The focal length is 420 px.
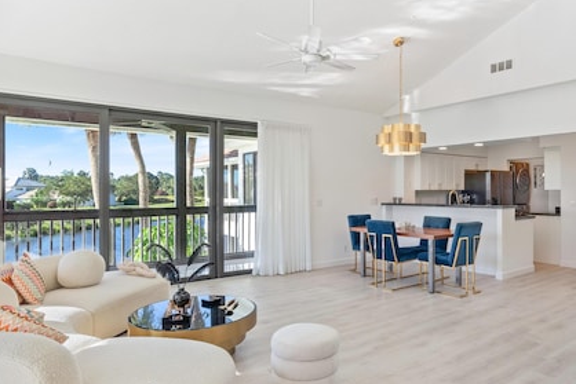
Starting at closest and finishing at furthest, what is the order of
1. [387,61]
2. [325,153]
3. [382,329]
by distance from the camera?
[382,329] → [387,61] → [325,153]

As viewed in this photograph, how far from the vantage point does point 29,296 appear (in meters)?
3.51

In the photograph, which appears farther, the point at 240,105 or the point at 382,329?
the point at 240,105

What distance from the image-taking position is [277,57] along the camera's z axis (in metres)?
5.58

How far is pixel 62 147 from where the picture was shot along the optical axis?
555 cm

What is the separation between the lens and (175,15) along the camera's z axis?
4.64 meters

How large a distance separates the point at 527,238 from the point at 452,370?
14.0ft

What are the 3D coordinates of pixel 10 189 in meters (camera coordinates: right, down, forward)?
(-3.16, -0.03, 5.25)

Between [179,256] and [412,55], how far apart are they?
15.0ft

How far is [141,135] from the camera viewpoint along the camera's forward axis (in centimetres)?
621

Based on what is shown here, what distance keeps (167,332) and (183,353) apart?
2.15 feet

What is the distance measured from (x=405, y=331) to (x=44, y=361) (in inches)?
120

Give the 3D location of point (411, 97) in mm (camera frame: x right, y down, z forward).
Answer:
(2194, -1680, 7310)

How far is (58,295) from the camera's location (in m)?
3.74

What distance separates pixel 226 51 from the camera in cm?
538

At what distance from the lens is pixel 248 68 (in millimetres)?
5797

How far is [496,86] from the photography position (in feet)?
19.5

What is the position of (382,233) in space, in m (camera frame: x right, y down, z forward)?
(1.27, 0.55, 5.54)

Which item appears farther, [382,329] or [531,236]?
[531,236]

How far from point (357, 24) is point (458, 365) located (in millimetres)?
3979

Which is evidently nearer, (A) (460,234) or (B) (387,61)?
(A) (460,234)

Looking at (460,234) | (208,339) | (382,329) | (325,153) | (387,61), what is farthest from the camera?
(325,153)

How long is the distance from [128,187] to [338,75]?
11.1ft
